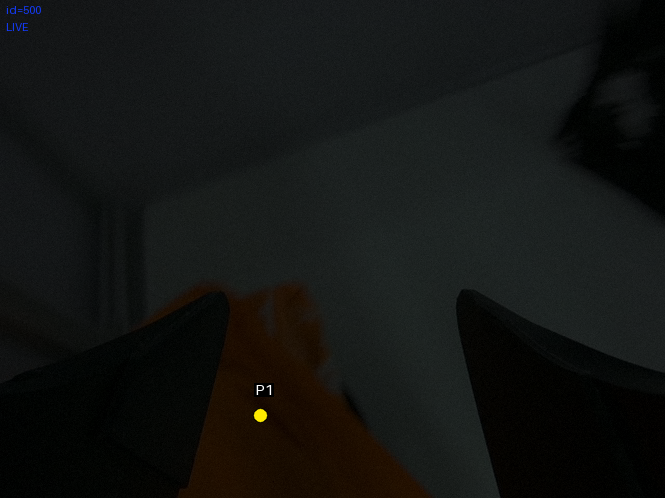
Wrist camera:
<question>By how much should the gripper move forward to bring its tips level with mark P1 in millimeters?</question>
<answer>22mm</answer>
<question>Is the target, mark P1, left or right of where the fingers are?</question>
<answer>left</answer>
